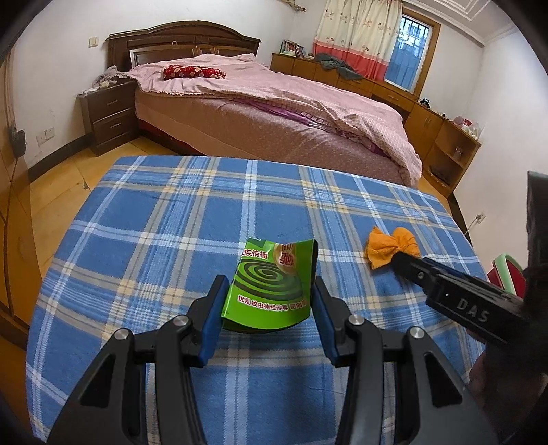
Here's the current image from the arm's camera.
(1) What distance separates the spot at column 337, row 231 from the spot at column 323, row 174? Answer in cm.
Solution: About 10.3 cm.
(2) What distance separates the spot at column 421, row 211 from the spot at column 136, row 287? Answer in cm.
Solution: About 36.9 cm.
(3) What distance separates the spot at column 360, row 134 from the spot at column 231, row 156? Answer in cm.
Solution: About 59.7 cm.
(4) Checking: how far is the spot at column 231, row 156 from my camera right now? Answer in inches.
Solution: About 38.1 in.
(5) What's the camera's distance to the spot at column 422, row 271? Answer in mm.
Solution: About 114 mm.
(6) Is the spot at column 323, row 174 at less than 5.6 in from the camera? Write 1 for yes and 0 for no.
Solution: 0
